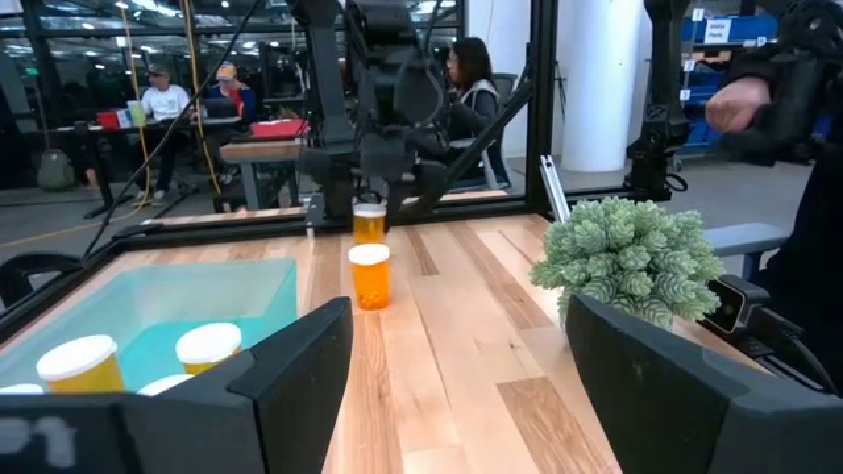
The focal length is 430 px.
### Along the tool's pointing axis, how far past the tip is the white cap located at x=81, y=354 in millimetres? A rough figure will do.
approx. 164 mm

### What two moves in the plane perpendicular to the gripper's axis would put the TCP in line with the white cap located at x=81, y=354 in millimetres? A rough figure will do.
262 mm to the left, then 127 mm down

